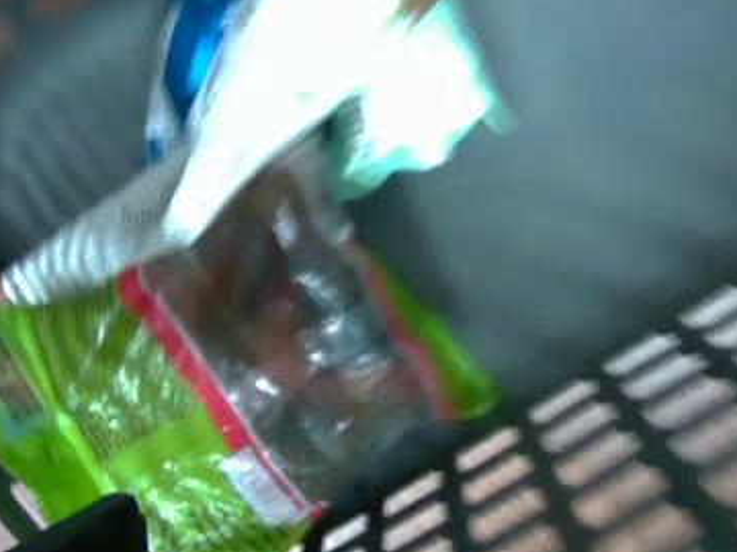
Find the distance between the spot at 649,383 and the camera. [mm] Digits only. 237
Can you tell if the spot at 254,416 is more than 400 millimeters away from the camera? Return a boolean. False
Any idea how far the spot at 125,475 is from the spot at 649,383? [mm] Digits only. 194
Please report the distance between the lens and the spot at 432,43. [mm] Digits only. 240
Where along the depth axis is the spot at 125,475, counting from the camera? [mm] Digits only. 246
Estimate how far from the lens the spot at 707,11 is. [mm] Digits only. 259
